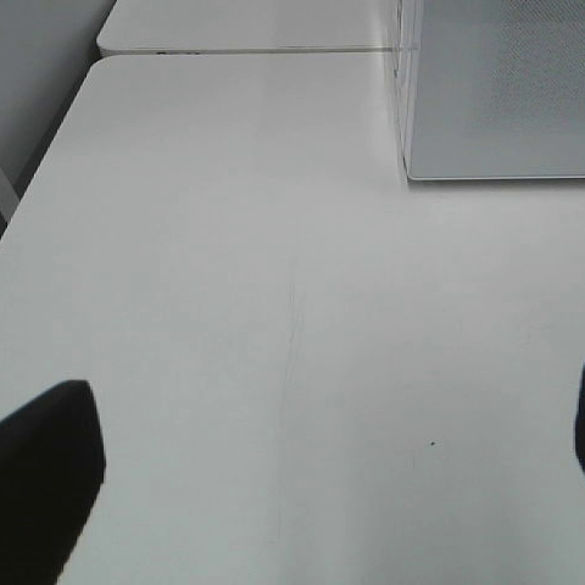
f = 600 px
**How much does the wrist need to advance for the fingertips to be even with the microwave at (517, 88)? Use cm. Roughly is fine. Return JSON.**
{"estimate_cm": 37}

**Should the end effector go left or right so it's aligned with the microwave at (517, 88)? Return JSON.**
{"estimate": "right"}

